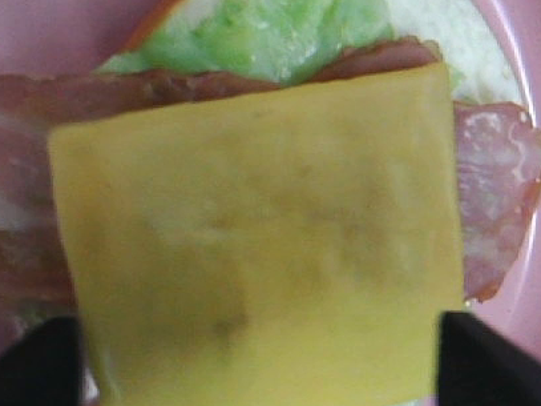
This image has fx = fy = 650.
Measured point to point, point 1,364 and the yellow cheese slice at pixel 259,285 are 1.9 in apart.
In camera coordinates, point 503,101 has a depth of 6.5 in.
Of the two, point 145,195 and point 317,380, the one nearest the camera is point 145,195.
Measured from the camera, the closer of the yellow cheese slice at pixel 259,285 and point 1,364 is point 1,364.
